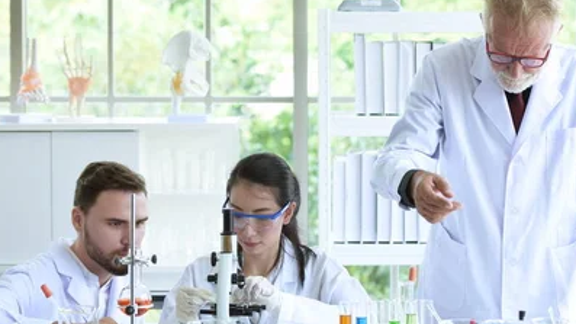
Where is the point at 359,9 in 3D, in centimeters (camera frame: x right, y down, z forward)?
(25, -54, 464)

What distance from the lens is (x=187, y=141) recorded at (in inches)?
205

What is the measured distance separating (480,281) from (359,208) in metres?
1.27

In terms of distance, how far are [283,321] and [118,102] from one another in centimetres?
260

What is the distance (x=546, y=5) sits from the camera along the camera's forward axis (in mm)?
3104

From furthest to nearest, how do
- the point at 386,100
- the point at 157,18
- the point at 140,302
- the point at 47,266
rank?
the point at 157,18 > the point at 386,100 > the point at 47,266 > the point at 140,302

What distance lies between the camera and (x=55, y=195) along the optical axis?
5045mm

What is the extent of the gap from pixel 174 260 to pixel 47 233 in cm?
50

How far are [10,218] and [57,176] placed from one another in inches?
9.6

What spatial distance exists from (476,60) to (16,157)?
2272 mm

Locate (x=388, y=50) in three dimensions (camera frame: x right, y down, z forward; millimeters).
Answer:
(344, -384, 4524)

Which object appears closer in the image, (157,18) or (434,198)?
(434,198)

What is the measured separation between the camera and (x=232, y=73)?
580 centimetres

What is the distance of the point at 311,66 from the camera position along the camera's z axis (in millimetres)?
5467

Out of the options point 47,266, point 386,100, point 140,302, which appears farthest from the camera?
point 386,100

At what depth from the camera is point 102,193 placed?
11.7 feet

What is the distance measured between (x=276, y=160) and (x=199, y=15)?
2.21 metres

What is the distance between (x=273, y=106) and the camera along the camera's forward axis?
224 inches

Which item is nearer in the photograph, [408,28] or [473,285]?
[473,285]

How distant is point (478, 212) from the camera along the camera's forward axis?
3334 millimetres

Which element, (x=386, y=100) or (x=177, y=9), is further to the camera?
(x=177, y=9)

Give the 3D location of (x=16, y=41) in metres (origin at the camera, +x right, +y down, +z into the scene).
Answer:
(-1.13, -0.50, 5.45)

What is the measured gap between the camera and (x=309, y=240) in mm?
5655
